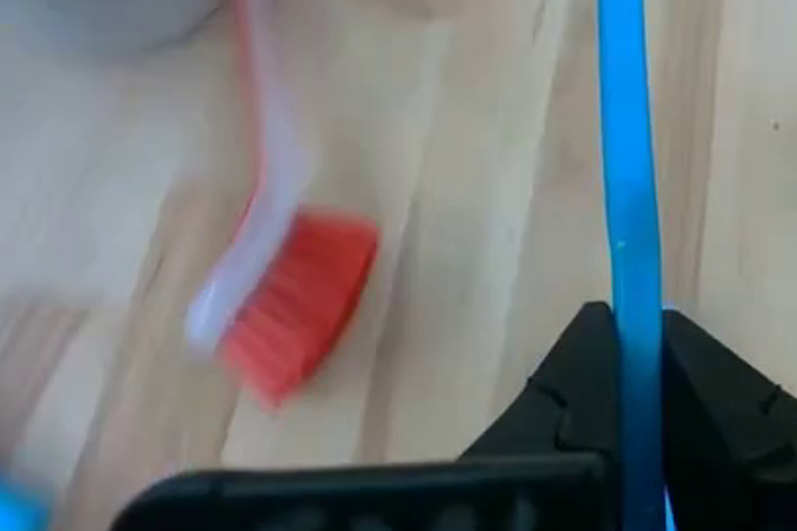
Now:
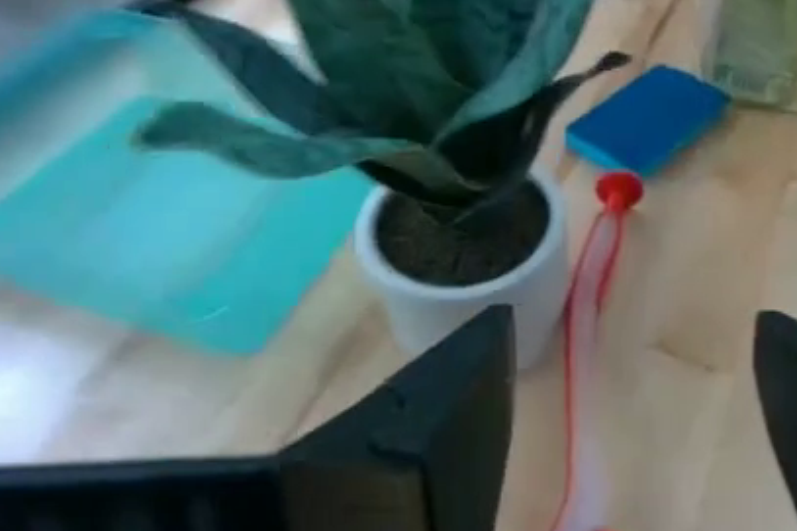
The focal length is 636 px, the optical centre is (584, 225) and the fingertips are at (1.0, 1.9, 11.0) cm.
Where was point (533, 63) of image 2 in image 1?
out of view
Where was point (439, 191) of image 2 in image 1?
out of view
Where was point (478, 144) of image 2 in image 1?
out of view
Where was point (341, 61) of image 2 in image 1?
out of view
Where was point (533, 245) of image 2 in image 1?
out of view
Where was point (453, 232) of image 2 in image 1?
out of view
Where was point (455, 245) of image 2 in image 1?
out of view
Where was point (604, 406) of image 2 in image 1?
[299, 69]
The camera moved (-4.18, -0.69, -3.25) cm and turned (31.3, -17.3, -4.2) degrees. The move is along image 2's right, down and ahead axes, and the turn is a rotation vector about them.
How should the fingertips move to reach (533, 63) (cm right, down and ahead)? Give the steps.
In image 1: out of view, so can't triangulate
Estimated depth ≈ 20.0 cm
Right of the camera = (x − centre x) × depth / focal length = (533 − 584) × 20.0 / 636 = -1.6 cm
Down from the camera = (y − centre y) × depth / focal length = (63 − 225) × 20.0 / 636 = -5.1 cm
Offset = (right, down, depth) − fingertips = (-1.6, -5.1, 20.0) − (1.0, 1.9, 11.0) = (-2.6, -7.0, 9.0) cm
Between the fingers? no
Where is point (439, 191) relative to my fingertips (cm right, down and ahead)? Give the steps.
In image 1: out of view, so can't triangulate
Estimated depth ≈ 23.6 cm
Right of the camera = (x − centre x) × depth / focal length = (439 − 584) × 23.6 / 636 = -5.4 cm
Down from the camera = (y − centre y) × depth / focal length = (191 − 225) × 23.6 / 636 = -1.3 cm
Offset = (right, down, depth) − fingertips = (-5.4, -1.3, 23.6) − (1.0, 1.9, 11.0) = (-6.4, -3.2, 12.6) cm
Between the fingers? no
